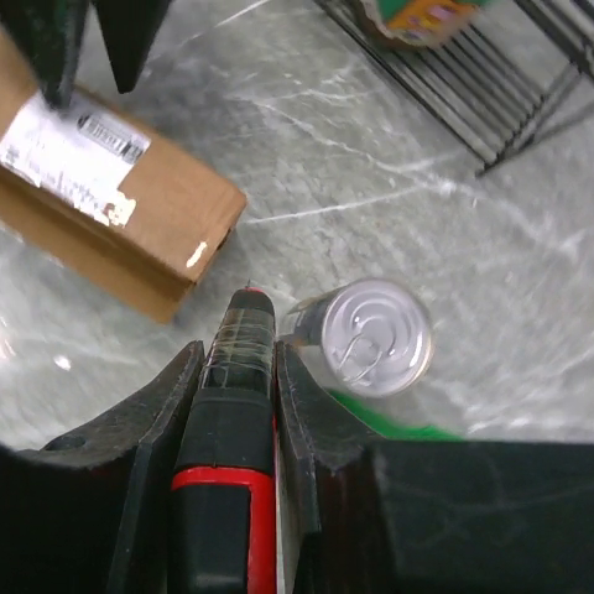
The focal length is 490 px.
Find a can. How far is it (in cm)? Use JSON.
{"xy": [361, 337], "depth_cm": 29.7}
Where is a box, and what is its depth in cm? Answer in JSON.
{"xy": [87, 182], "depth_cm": 30.6}
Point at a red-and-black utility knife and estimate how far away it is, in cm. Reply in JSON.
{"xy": [224, 479], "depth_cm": 8.6}
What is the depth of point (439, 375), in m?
0.422
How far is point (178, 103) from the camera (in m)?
0.404
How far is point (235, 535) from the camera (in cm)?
7.8
